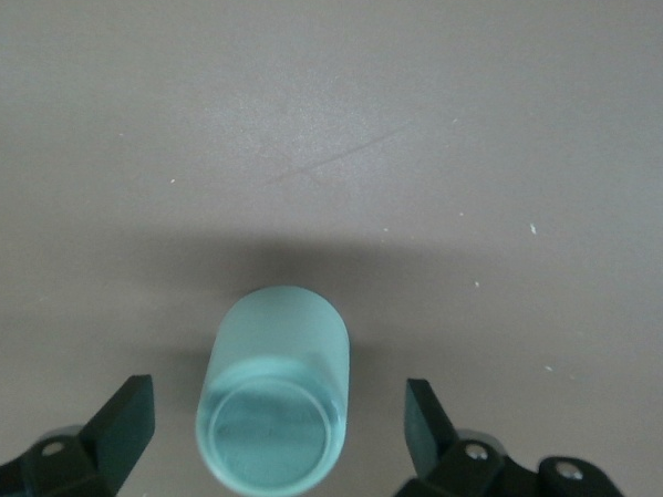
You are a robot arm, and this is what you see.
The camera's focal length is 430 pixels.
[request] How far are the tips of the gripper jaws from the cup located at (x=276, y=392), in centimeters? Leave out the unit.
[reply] 1.3
